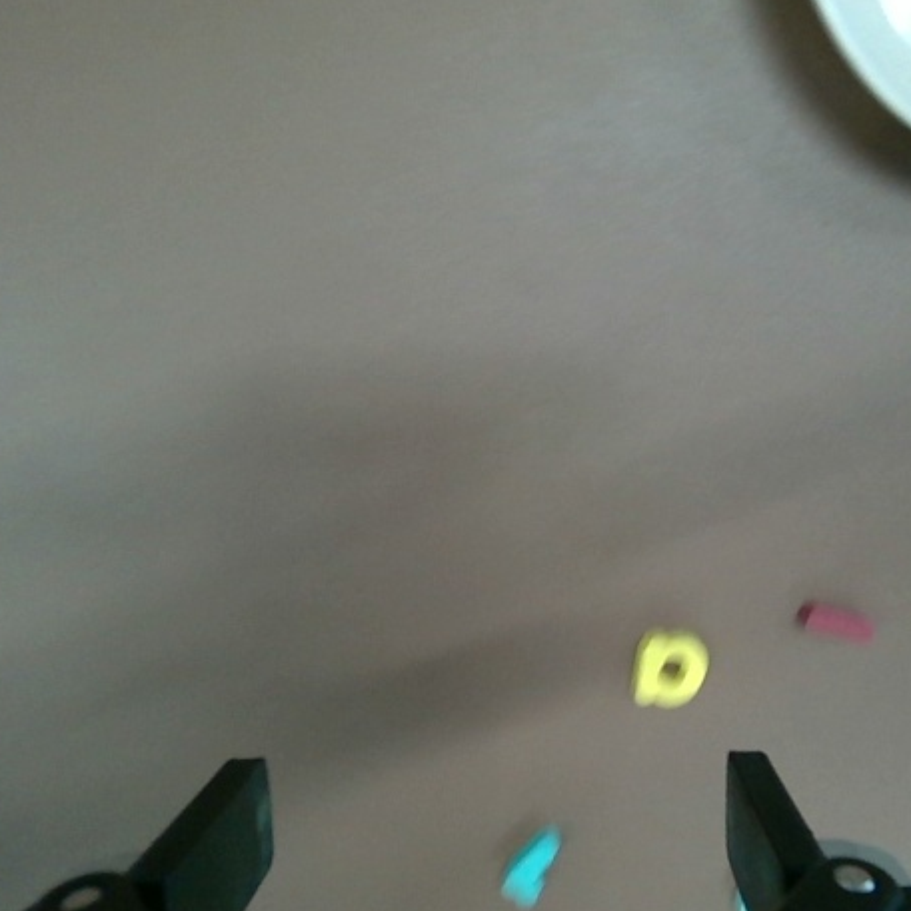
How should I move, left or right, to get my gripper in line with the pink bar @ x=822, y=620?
right
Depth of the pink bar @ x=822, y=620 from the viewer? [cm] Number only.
29.6
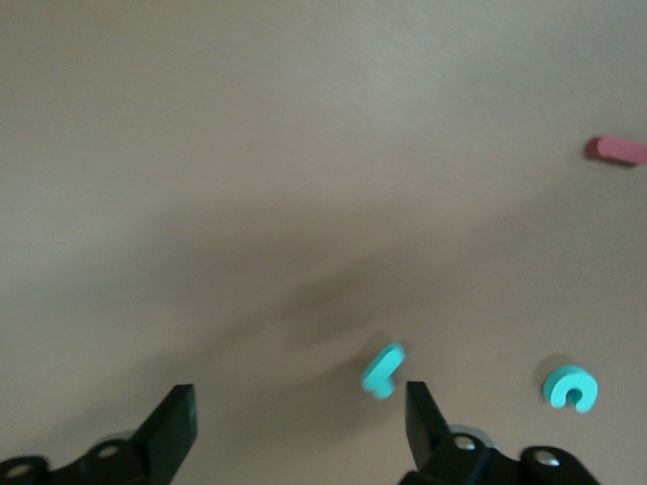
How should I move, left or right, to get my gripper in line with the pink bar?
right
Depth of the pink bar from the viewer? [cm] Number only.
17.7
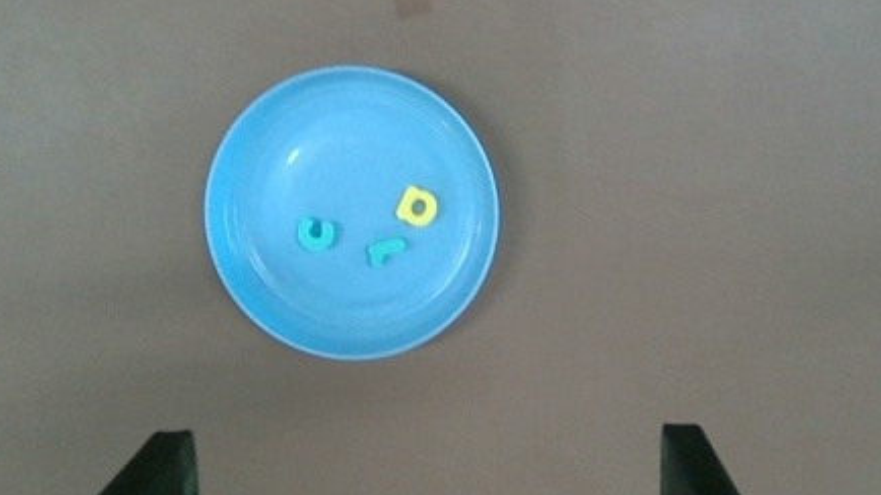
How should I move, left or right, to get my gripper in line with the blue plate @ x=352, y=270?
left
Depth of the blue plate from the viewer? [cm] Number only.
54.8
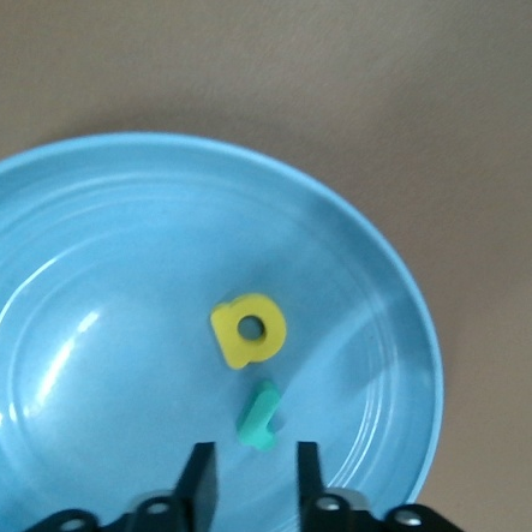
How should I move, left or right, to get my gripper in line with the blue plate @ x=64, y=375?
left
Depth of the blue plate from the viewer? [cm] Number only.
17.0
